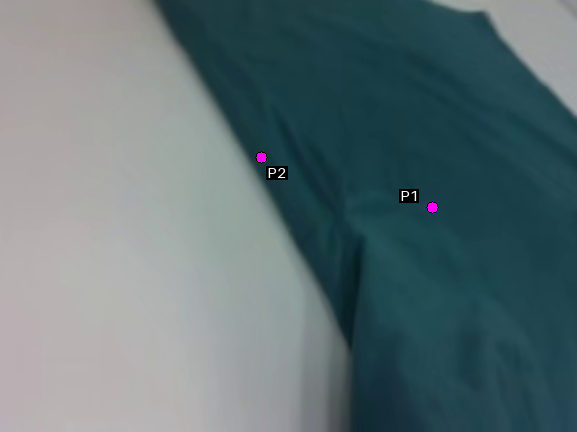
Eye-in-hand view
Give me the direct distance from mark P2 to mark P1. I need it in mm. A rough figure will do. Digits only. 132
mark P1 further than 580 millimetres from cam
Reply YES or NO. NO
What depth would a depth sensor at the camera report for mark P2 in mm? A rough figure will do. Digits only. 355
